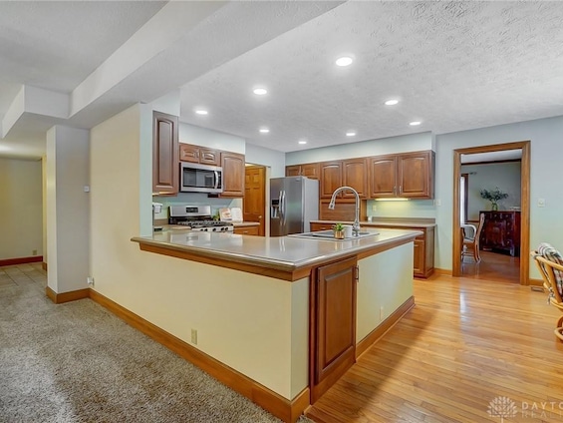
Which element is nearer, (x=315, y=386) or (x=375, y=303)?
(x=315, y=386)

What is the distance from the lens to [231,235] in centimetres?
284

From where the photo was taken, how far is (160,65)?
80.2 inches

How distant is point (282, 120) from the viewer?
4.23 meters

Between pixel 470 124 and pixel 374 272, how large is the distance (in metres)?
3.37

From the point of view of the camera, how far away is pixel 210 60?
1.97m

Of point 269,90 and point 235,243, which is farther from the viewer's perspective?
point 269,90

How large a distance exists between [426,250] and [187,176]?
12.9 ft

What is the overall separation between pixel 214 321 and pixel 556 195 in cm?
496

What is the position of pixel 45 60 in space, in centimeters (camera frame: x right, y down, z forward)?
(-195, -125, 245)

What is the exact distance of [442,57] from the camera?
97.4 inches

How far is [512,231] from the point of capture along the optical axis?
7.35m

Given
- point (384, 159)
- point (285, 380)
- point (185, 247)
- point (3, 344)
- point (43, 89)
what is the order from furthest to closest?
point (384, 159)
point (43, 89)
point (3, 344)
point (185, 247)
point (285, 380)

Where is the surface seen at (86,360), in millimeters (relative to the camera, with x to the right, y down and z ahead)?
(-1481, 1129, 2253)

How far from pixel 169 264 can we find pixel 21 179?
577cm

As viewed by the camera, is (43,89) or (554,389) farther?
(43,89)

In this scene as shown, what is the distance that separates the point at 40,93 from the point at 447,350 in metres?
4.54

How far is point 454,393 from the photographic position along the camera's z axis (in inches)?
74.0

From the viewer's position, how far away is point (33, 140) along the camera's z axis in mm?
4247

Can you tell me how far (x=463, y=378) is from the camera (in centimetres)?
205

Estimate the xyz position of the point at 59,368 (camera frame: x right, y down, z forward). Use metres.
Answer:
(-1.61, 1.13, 2.15)

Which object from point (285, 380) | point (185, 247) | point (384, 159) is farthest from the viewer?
point (384, 159)

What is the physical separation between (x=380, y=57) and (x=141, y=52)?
182 centimetres
